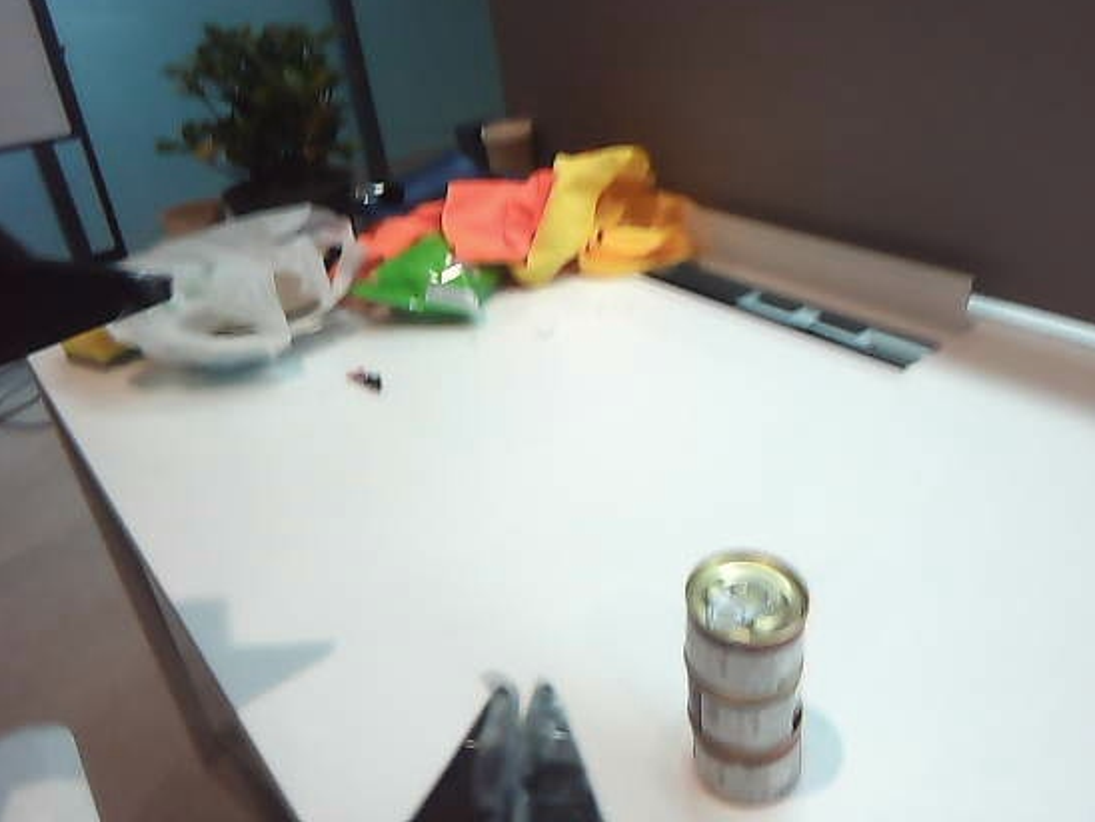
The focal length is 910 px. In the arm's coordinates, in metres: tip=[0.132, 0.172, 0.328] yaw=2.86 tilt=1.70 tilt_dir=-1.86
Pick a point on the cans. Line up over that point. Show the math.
Cans: pixel (746, 677)
Going straight down, the gripper lands: below the image
Offset right in the image: about 0.043 m
Offset up in the image: about 0.224 m
Image right, in the arm's axes = (cos(yaw), sin(yaw)) = (cos(2.86), sin(2.86)) = (-0.961, 0.278)
Image up, in the arm's axes = (-sin(yaw), cos(yaw)) = (-0.278, -0.961)
Move = offset right * image right + offset up * image up = 0.043 * (-0.961, 0.278) + 0.224 * (-0.278, -0.961) = (-0.104, -0.203) m
Goal = tip + move = (0.132, 0.172) + (-0.104, -0.203) = (0.028, -0.031) m
Distance to move = sqrt((-0.104)^2 + (-0.203)^2) = 0.228 m
Lined up before the move (within 0.02 m)? 0.228 >= 0.02, so no
